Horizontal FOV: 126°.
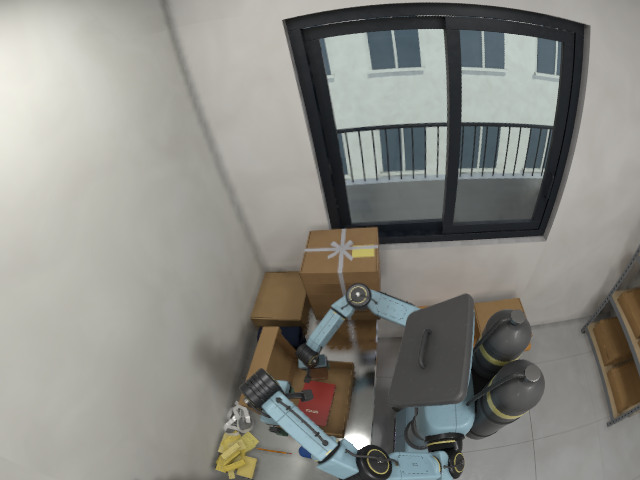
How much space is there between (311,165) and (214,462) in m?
1.454

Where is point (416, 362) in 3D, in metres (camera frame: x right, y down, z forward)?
(0.229, 0.291, 0.625)

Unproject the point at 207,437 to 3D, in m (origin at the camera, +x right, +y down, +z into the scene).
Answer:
(-0.495, 0.869, 1.012)

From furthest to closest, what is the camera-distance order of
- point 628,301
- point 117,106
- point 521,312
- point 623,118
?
point 628,301
point 623,118
point 117,106
point 521,312

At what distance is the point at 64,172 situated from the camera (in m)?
0.531

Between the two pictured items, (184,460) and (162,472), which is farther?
(184,460)

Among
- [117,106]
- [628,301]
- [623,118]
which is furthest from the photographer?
[628,301]

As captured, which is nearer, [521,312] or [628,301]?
[521,312]

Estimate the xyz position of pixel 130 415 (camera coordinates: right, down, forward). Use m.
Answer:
(-0.592, 0.548, 0.658)

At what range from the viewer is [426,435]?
0.686m

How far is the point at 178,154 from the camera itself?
3.331 ft

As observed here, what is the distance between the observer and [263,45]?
3.017ft

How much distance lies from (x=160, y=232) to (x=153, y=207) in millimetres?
92

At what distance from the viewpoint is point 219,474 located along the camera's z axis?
101.9 cm

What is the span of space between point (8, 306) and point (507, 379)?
3.697 feet

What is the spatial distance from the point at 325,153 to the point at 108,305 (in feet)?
3.410

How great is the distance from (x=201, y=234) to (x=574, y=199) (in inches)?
73.25

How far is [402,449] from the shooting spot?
4.170 feet

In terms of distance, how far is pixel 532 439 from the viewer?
1.265 meters

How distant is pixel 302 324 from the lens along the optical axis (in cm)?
151.4

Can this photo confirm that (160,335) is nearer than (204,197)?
Yes

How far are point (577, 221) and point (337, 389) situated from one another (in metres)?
1.597

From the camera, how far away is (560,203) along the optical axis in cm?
115.5
